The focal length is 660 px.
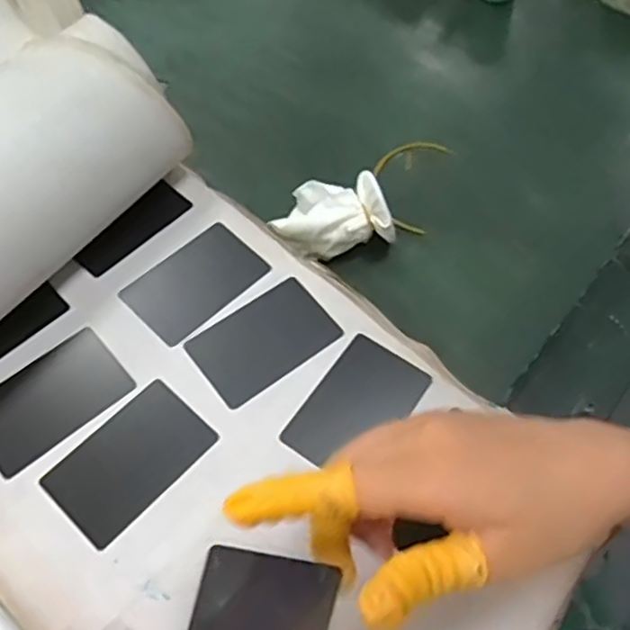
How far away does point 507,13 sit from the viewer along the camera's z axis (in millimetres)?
629

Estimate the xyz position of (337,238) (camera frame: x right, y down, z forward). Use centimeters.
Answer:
(1.6, -5.3, 45.7)

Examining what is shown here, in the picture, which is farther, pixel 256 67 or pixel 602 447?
pixel 256 67

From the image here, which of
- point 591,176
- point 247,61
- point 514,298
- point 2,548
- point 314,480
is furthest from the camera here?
point 247,61

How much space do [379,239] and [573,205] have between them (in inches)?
6.37

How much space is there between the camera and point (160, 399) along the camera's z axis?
38.0cm

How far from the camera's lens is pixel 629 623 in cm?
105.9

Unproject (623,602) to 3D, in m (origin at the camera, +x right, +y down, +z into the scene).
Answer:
(0.495, 0.462, 1.058)

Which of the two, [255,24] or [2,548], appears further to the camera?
[255,24]

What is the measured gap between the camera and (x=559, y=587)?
0.33 metres

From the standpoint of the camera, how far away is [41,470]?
357 mm

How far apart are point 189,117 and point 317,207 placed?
0.16 meters

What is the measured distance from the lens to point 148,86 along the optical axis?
0.41 meters

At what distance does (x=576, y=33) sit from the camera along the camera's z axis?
0.61m

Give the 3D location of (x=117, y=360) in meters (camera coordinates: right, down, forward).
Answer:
(-0.116, 0.027, 0.388)

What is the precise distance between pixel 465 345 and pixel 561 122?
0.24 metres

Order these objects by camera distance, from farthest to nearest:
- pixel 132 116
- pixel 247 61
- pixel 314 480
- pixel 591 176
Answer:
pixel 247 61 > pixel 591 176 > pixel 132 116 > pixel 314 480

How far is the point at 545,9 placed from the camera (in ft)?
2.07

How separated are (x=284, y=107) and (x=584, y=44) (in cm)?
28.3

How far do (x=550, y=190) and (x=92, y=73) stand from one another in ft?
1.14

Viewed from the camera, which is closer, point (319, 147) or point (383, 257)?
point (383, 257)

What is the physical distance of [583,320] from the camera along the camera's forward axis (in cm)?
46.9

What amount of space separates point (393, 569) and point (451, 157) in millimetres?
368
